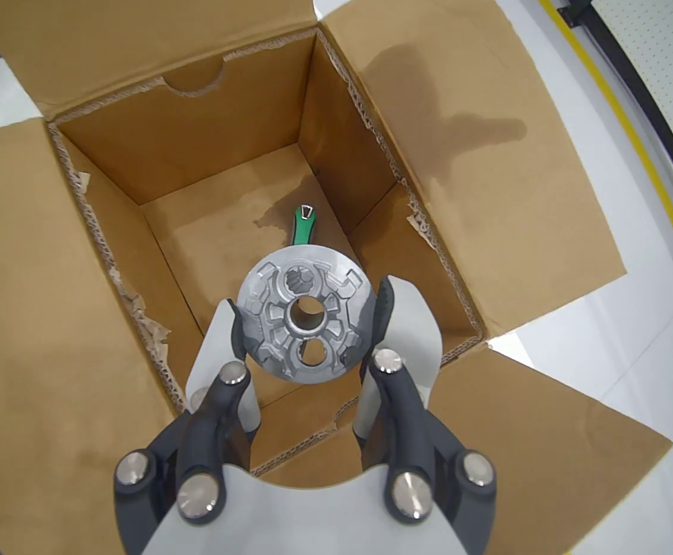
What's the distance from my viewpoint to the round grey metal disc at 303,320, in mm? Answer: 122mm
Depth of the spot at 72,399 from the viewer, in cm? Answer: 15.4cm
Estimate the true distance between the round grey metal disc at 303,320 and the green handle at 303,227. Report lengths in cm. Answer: 23.9cm
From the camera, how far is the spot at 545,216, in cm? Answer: 22.9cm
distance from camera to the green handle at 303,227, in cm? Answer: 34.7cm
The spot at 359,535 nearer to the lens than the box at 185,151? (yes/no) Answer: yes
